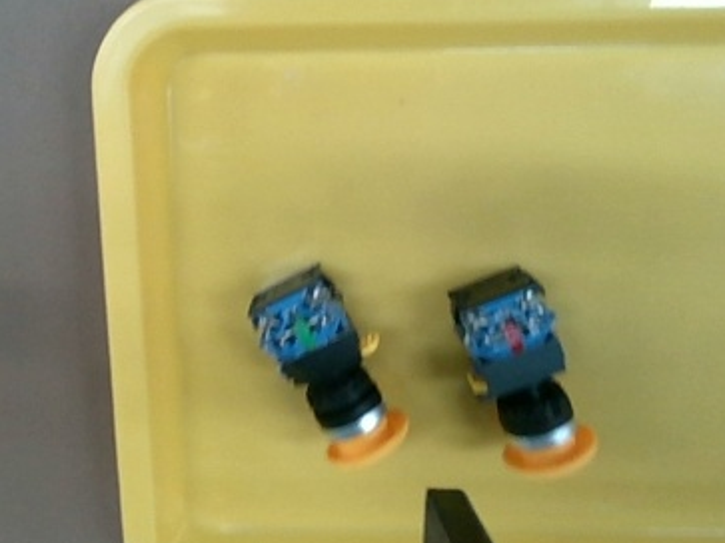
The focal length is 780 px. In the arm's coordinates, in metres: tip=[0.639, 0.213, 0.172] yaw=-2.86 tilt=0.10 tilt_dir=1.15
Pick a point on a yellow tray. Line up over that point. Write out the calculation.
Yellow tray: at (662, 142)
Where the gripper would land: (252, 290)
Gap right in the image ≈ 0.166 m
Gap up in the image ≈ 0.060 m
Image right, in the arm's axes = (cos(yaw), sin(yaw)) = (cos(-2.86), sin(-2.86)) = (-0.961, -0.278)
Image up, in the arm's axes = (-sin(yaw), cos(yaw)) = (0.278, -0.961)
Move = gap right × image right + gap up × image up = 0.166 × (-0.961, -0.278) + 0.060 × (0.278, -0.961) = (-0.143, -0.104) m
Target = tip + move = (0.639, 0.213) + (-0.143, -0.104) = (0.496, 0.109) m
Distance to move = √((-0.143)² + (-0.104)²) = 0.177 m
Already lined up (within 0.02 m)? 0.177 ≥ 0.02, so no
